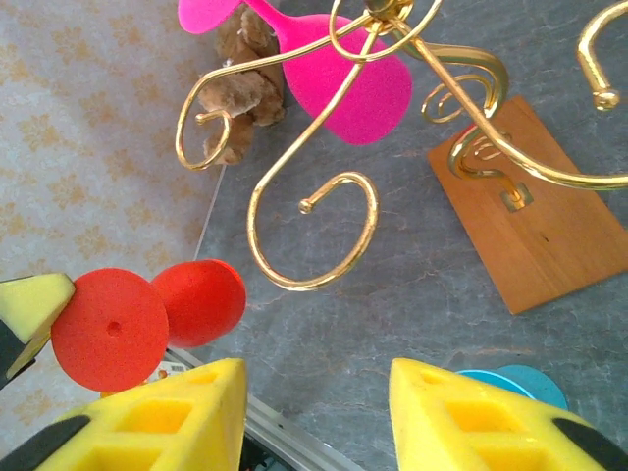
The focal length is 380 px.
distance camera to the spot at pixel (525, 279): 38 centimeters
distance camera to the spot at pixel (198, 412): 7 centimeters
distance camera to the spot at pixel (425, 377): 8 centimeters
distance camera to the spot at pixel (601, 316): 35 centimeters
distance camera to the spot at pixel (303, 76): 28 centimeters
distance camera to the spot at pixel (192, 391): 7 centimeters
